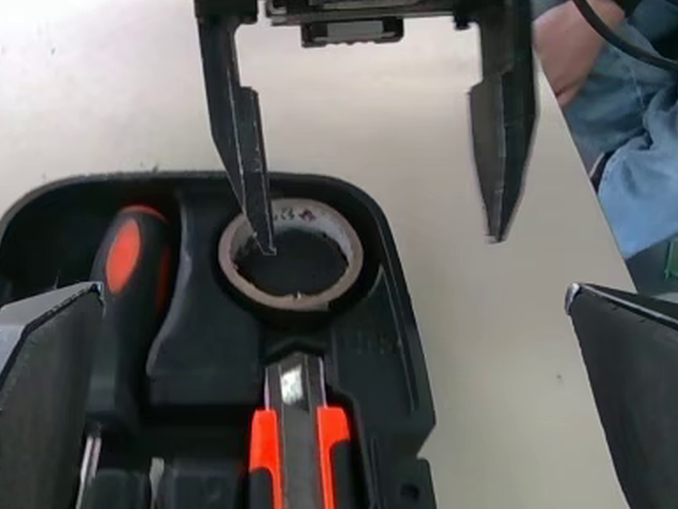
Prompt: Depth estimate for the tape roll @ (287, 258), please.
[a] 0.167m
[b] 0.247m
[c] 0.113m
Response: b

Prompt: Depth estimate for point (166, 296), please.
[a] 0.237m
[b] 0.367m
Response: a

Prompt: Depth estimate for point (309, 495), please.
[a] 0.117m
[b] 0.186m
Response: b

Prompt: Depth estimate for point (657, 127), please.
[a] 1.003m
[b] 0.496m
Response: a

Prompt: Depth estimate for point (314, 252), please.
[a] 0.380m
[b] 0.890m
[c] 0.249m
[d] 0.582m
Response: c

